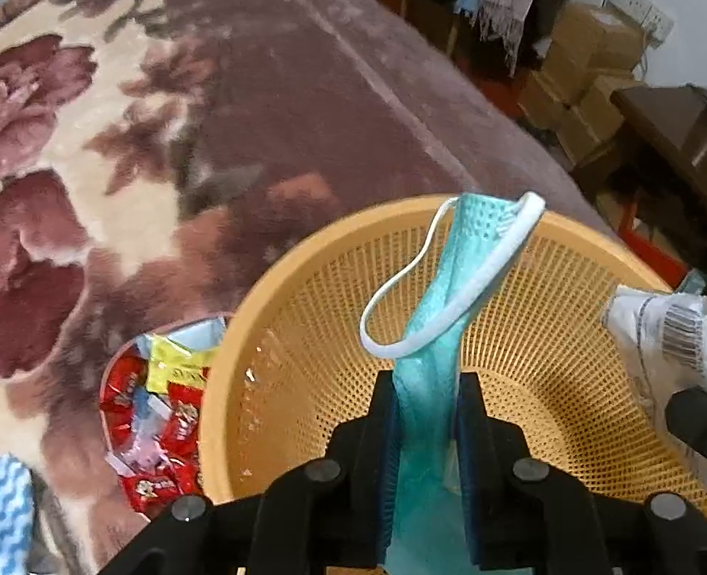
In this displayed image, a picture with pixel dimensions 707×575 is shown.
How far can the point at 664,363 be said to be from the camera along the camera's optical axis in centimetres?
12.8

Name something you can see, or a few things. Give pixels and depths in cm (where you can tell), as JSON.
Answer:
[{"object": "teal face mask", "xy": [457, 262]}, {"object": "floral plush blanket", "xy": [74, 154], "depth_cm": 42.0}, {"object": "orange mesh basket", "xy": [588, 299]}]

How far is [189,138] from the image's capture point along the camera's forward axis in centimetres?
42.5

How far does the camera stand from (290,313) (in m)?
0.237

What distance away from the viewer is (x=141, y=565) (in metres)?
0.057

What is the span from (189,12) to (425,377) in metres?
0.717

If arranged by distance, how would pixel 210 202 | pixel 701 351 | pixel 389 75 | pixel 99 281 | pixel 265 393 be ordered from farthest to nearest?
pixel 389 75, pixel 210 202, pixel 99 281, pixel 265 393, pixel 701 351

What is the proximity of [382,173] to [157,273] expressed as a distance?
215mm

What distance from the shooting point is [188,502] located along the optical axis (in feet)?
0.235

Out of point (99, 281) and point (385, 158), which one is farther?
point (385, 158)

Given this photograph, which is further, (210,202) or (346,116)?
(346,116)

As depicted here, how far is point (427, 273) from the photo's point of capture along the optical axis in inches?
10.94

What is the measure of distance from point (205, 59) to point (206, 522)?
573 mm

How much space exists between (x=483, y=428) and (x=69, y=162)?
509 mm

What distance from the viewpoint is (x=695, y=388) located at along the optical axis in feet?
0.386

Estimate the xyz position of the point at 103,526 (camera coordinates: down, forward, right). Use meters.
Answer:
(0.159, 0.237, -0.178)

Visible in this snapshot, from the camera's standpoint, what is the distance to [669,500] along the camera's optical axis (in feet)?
0.186

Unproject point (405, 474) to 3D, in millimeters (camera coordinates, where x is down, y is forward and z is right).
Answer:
(51, 114, 13)
